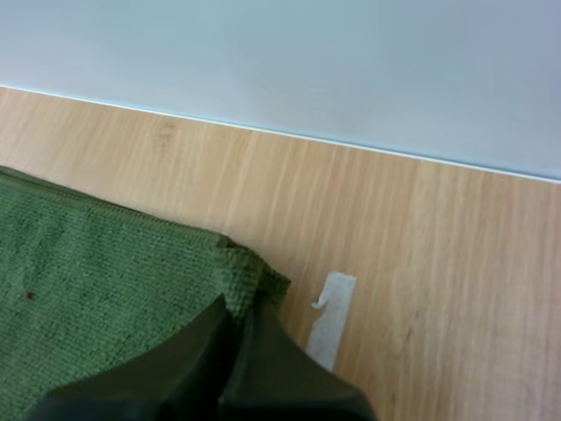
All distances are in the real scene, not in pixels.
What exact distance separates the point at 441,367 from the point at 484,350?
0.052 ft

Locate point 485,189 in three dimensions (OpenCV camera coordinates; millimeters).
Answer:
(80, -10, 135)

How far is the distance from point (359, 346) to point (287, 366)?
72mm

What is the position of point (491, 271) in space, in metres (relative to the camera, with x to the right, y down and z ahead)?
(0.077, 0.022, 0.126)

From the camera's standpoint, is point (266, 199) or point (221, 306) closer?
point (221, 306)

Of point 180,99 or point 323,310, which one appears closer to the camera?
point 323,310

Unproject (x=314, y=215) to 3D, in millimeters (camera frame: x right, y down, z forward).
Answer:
(13, 1, 148)

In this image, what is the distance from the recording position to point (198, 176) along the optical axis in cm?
16.7

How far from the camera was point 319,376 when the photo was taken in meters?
0.061

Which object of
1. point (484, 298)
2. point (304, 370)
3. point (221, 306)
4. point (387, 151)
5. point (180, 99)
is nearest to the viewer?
point (304, 370)

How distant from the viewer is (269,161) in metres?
0.161

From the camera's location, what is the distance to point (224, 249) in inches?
5.13

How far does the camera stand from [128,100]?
0.189 meters

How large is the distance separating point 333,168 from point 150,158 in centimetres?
9.6

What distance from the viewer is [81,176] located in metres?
0.184

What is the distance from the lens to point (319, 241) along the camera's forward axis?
144 mm

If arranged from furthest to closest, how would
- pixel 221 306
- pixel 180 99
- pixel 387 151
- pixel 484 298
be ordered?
pixel 180 99 > pixel 387 151 > pixel 484 298 > pixel 221 306

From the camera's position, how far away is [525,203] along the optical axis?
0.130 metres

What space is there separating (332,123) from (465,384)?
0.368 ft

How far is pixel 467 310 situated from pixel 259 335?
0.275ft

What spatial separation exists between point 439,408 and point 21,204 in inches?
8.68

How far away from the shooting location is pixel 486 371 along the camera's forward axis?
4.60 inches
